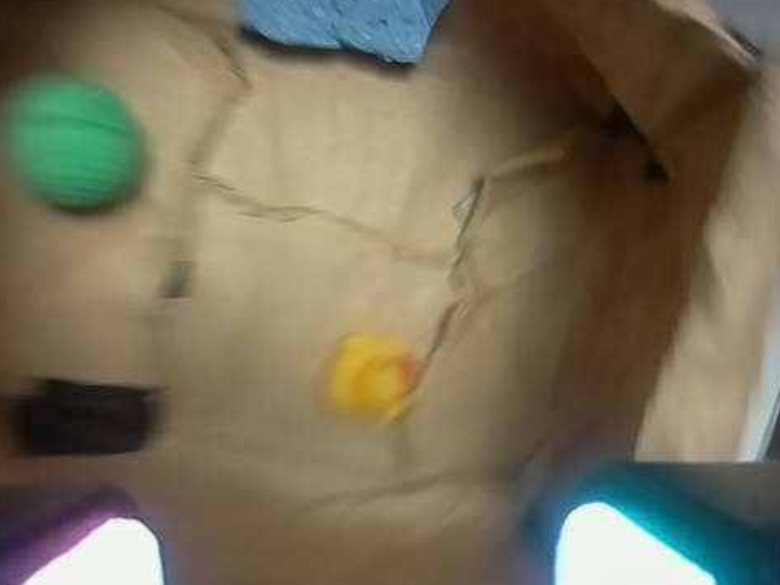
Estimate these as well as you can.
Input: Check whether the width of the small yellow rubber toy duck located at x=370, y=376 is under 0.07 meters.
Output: Yes
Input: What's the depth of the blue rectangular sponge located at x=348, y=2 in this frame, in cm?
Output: 18.2 centimeters
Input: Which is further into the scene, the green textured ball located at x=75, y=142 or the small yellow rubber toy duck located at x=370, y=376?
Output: The small yellow rubber toy duck
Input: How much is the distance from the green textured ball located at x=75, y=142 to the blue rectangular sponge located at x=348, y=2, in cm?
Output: 10.2 centimeters
